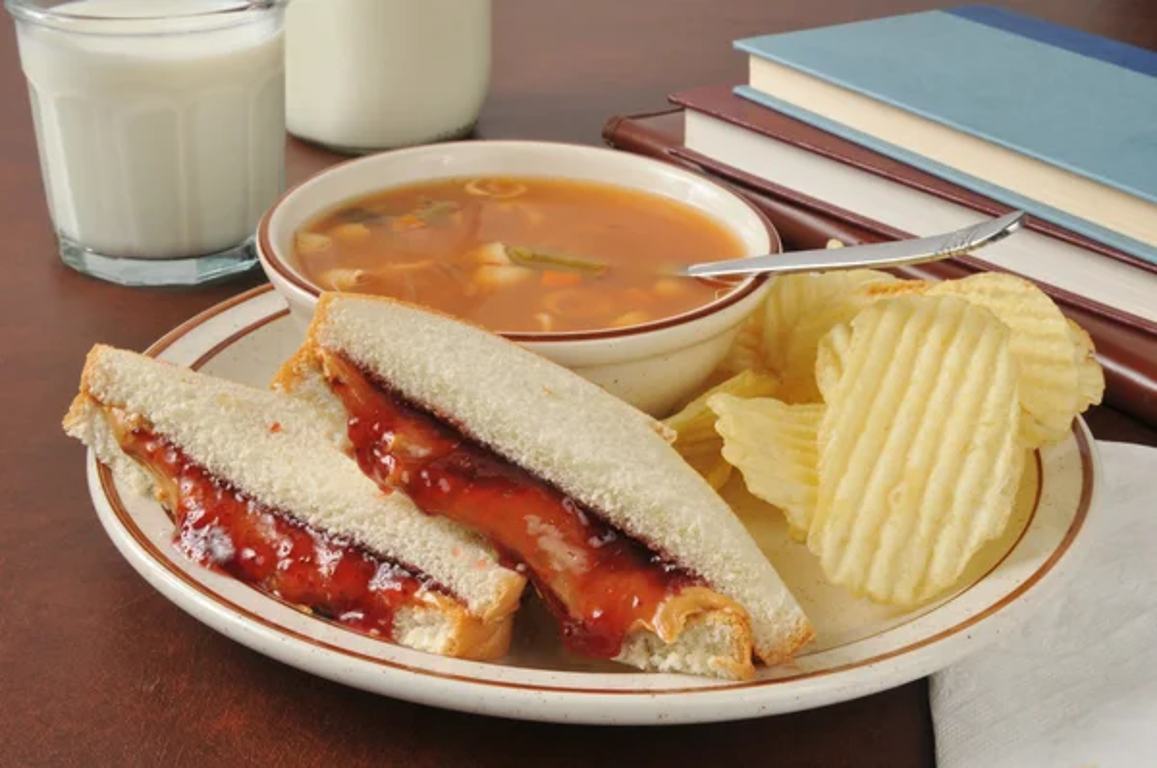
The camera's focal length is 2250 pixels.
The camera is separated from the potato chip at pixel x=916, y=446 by 57.5cm.
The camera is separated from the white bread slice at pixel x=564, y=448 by 53.3cm.
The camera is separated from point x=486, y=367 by 55.2cm.
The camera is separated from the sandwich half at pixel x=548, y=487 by 53.4cm.
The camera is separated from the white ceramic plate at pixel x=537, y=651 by 54.5cm.
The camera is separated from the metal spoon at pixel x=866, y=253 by 62.8cm.
